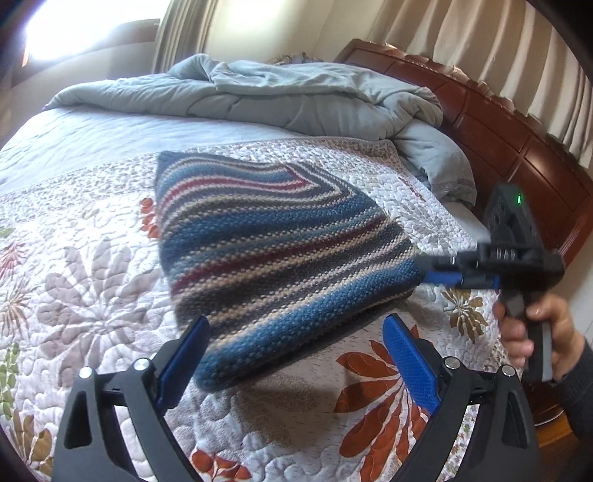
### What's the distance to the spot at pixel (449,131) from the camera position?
73.9 centimetres

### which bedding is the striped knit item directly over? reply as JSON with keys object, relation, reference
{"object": "striped knit item", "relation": "over", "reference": "floral quilt"}

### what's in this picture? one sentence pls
A striped knitted item is held up by a hand-held gripper tool above a bed with a floral quilt, with a rumpled grey-blue duvet near the wooden headboard and two black gripper jaws with blue pads in the foreground.

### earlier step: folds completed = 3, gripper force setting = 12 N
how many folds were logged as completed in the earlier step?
3 folds were logged as completed.

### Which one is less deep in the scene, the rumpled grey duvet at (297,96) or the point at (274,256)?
the point at (274,256)

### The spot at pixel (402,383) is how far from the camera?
18.9 centimetres

